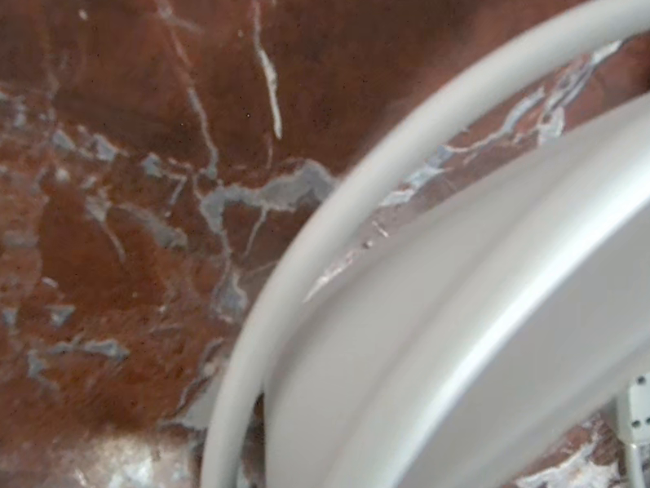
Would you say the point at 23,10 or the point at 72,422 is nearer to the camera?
the point at 23,10

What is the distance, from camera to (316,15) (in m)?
0.09

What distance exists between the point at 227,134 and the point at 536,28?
5.8 cm

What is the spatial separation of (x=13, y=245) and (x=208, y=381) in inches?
1.62

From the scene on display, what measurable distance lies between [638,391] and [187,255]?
0.12 meters

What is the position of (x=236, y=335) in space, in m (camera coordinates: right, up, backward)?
(-0.017, -0.016, -0.101)

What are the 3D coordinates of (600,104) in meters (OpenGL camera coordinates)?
(0.053, 0.026, -0.113)

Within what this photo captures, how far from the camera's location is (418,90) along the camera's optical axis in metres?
0.10

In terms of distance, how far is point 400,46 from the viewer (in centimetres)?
9.4

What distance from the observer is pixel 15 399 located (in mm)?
90

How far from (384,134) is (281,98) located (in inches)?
0.79

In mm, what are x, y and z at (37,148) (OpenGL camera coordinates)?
(-44, 14, -78)

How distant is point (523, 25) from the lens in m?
0.10

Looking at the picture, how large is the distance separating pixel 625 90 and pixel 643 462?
0.09m

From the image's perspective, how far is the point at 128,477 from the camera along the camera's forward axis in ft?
0.34

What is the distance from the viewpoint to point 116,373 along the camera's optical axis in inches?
3.73

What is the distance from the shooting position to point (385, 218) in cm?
10.6

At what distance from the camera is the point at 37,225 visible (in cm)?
8.2

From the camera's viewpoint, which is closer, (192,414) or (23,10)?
(23,10)

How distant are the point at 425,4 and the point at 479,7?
11 mm
